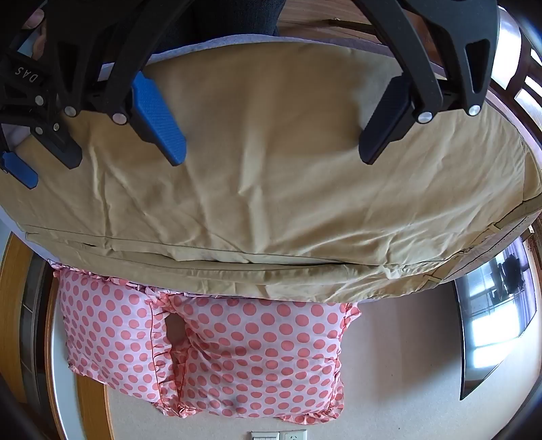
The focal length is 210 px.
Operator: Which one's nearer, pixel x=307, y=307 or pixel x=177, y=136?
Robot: pixel x=177, y=136
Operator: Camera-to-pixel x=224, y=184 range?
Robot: 5.4 inches
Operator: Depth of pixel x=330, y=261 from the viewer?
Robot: 9.6 inches
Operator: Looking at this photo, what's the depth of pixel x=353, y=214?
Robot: 6.5 inches
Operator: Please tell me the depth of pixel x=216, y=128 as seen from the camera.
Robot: 4.0 inches
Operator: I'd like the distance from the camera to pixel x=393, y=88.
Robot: 2.4 inches
